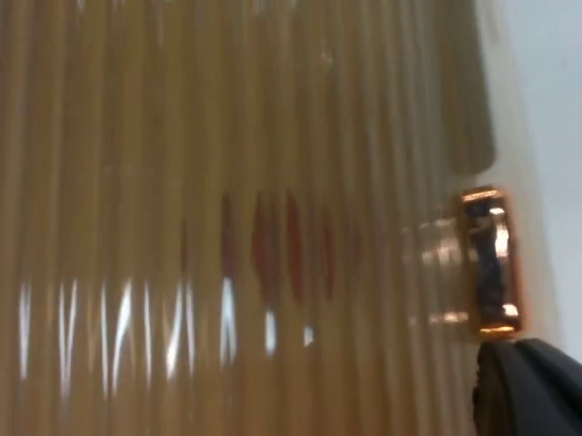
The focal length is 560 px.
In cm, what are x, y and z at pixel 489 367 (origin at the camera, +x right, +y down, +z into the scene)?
(3.8, 2.7, 11.0)

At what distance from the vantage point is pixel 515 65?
0.313 meters

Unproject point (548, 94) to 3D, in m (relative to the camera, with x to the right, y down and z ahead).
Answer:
(0.136, -0.072, 0.301)

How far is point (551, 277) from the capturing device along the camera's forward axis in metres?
0.285

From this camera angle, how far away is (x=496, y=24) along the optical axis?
12.73 inches

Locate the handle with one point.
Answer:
(486, 263)

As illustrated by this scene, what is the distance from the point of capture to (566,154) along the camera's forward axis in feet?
0.953

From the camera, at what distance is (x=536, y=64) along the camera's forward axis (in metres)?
0.307

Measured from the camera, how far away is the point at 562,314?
27.9 centimetres

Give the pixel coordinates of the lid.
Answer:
[137,136]

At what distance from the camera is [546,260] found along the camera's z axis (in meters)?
0.287

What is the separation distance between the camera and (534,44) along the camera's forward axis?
30.9cm

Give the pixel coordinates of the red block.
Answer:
(274,246)

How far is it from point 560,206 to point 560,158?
0.084ft
